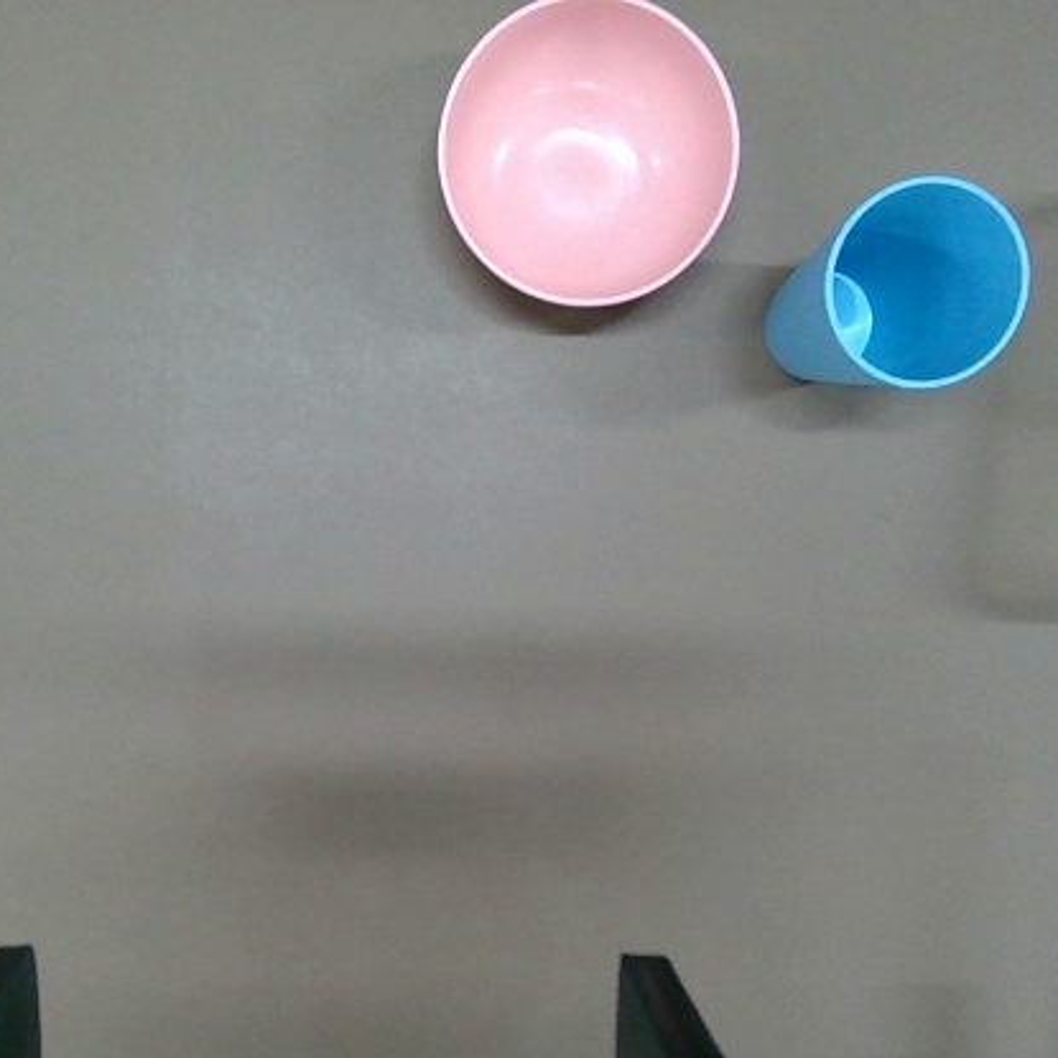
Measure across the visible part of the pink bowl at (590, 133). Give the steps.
Physical span ≈ 13.3 cm
Opposite edges: (439, 152), (738, 152)
Apparent span = 738 - 439 = 299 px
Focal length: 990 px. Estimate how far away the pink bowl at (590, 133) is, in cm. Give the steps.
Depth = focal length * physical span / apparent span = 990 * 13.3 / 299 = 44.0 cm
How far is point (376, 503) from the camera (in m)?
0.508
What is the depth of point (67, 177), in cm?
48.7
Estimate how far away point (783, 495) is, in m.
0.507
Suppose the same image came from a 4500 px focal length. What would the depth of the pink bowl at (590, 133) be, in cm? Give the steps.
Depth = focal length * physical span / apparent span = 4500 * 13.3 / 299 = 200.2 cm
